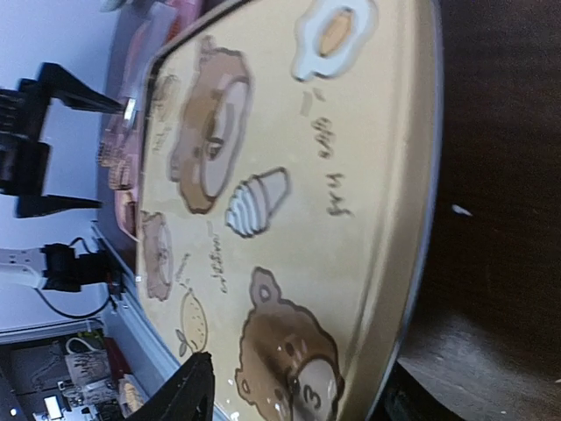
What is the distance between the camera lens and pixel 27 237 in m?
0.555

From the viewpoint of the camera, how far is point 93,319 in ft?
2.291

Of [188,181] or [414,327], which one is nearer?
[414,327]

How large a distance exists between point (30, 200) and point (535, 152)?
323 mm

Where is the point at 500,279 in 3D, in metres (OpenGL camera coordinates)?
(0.090, -0.030, -0.100)

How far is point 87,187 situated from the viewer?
653 mm

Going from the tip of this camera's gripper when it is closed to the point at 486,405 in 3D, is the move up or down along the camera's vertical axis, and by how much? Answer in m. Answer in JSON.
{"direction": "down", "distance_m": 0.040}

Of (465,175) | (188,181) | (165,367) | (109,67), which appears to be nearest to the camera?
(465,175)

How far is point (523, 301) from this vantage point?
0.092 metres

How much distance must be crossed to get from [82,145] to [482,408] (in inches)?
33.00

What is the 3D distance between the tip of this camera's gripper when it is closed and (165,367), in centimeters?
36.1

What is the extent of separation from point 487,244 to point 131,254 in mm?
457

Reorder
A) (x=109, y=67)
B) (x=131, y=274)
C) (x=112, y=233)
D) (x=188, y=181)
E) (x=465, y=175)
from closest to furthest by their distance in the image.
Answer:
(x=465, y=175) → (x=188, y=181) → (x=131, y=274) → (x=112, y=233) → (x=109, y=67)

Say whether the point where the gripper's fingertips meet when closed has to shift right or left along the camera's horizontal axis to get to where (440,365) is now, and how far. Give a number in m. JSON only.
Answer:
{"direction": "right", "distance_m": 0.074}

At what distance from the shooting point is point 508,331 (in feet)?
0.313

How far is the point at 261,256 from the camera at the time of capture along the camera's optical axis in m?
0.111

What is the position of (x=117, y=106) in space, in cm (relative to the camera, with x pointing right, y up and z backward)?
(-15.4, 9.3, -23.2)

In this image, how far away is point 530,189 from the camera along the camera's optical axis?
3.55 inches

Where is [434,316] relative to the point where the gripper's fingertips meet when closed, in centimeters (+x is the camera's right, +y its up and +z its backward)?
(6.8, 0.4, -2.9)

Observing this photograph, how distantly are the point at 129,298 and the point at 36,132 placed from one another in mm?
349

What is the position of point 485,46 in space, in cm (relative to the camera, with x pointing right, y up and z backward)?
(8.7, 7.0, -9.6)

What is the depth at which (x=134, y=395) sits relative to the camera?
0.457m

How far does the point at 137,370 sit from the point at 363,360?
590 millimetres

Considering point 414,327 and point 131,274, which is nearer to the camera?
point 414,327

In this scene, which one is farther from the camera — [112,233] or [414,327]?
[112,233]

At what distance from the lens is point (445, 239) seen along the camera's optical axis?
118 mm
